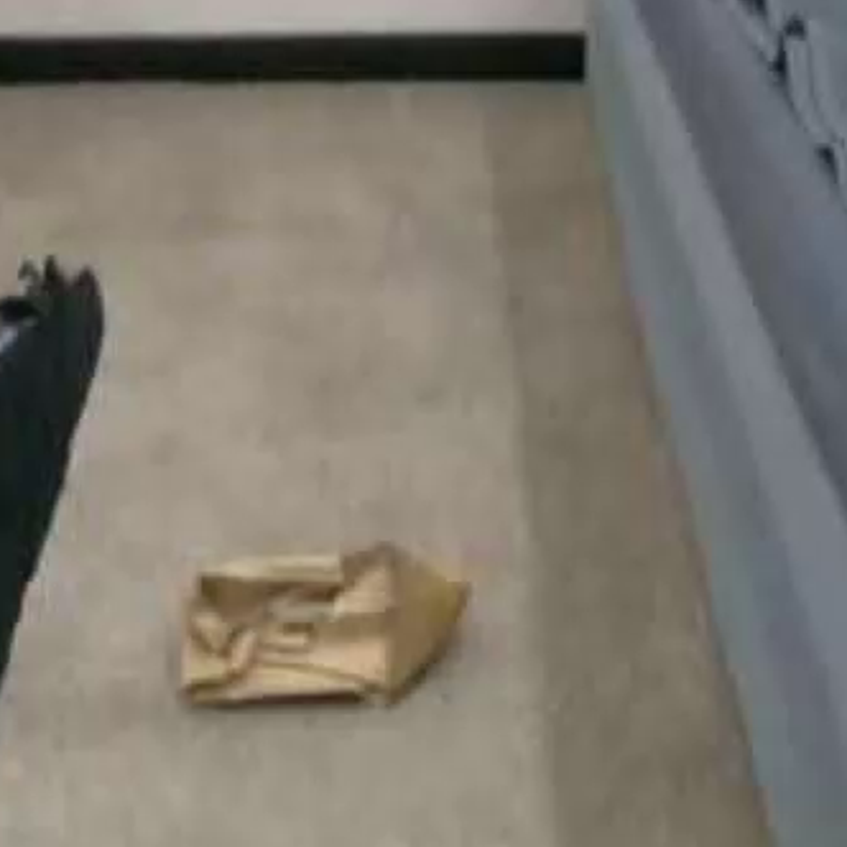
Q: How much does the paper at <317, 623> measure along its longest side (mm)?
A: 180 millimetres
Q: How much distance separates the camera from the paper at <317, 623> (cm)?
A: 79.4 centimetres
